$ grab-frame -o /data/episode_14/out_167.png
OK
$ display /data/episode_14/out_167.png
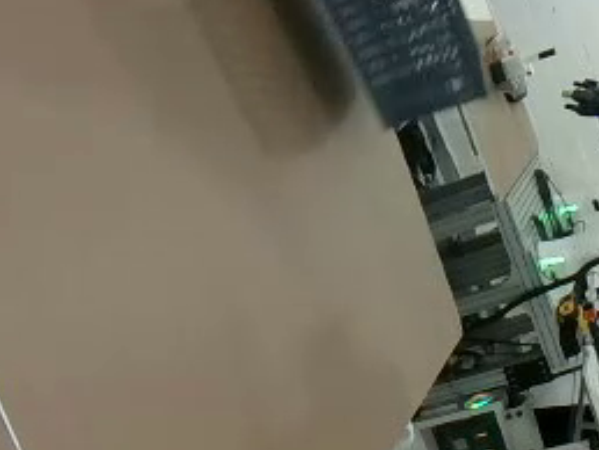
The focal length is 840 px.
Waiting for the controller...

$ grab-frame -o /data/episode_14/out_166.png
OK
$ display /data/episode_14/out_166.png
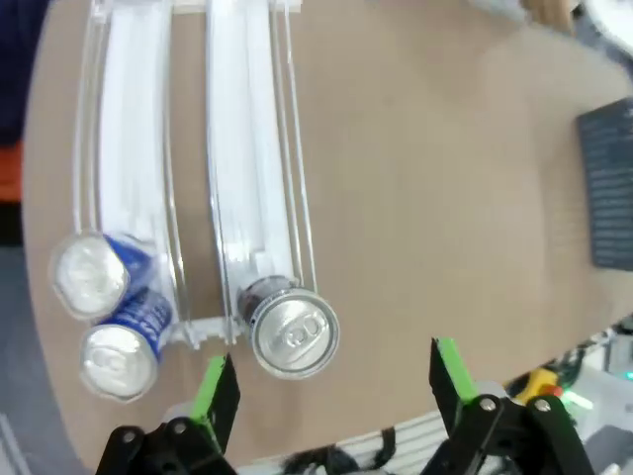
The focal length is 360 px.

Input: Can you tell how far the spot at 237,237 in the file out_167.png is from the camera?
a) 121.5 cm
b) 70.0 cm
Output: b) 70.0 cm
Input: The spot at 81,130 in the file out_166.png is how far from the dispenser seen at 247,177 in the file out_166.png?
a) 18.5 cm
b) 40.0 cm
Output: a) 18.5 cm
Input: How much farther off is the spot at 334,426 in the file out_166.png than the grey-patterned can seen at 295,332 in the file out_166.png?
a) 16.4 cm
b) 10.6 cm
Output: a) 16.4 cm
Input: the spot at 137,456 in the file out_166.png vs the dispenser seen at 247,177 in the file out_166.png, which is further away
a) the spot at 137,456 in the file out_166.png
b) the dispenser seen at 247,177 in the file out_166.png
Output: b) the dispenser seen at 247,177 in the file out_166.png
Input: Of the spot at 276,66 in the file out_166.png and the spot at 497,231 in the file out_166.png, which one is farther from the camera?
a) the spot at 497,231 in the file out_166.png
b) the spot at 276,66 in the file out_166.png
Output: a) the spot at 497,231 in the file out_166.png
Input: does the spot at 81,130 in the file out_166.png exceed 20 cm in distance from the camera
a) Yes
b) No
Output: a) Yes
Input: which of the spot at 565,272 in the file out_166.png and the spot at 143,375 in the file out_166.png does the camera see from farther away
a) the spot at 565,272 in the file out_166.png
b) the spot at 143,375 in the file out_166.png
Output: a) the spot at 565,272 in the file out_166.png
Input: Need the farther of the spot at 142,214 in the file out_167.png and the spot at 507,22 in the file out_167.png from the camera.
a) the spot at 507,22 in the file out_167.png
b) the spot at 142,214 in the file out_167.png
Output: a) the spot at 507,22 in the file out_167.png
